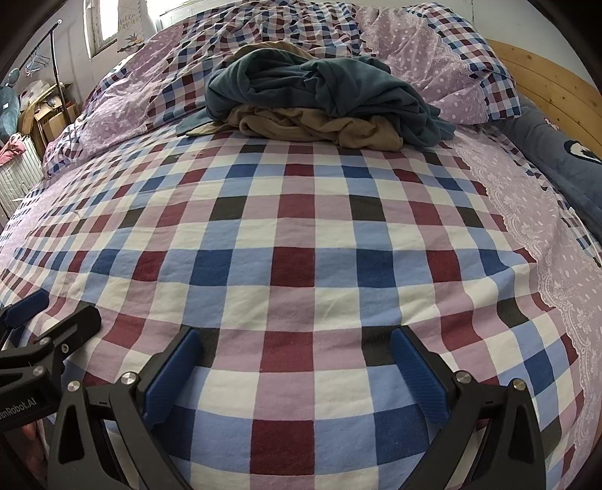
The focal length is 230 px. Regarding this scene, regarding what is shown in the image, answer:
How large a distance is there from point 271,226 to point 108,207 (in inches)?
7.60

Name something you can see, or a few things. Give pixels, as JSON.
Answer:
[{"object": "pillow", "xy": [444, 75]}]

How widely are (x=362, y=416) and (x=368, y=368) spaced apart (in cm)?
2.3

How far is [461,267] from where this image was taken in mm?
128

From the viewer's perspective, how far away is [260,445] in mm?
74

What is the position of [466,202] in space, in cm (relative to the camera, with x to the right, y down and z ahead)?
(15.8, -5.4, 16.7)

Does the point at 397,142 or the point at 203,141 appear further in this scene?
the point at 203,141

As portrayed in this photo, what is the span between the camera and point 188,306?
11.9 cm

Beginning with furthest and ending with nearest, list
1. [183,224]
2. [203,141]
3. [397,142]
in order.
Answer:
[203,141]
[397,142]
[183,224]

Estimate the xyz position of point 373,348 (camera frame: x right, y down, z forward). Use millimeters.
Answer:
(37, 42, 102)

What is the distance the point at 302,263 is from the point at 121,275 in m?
0.127

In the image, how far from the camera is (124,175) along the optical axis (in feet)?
0.739

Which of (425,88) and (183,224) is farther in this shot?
(425,88)

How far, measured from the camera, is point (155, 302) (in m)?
0.119

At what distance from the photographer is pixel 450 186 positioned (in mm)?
182

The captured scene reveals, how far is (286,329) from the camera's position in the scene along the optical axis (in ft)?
0.364

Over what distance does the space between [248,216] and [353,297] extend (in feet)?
0.288

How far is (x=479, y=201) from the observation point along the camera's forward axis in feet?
0.557
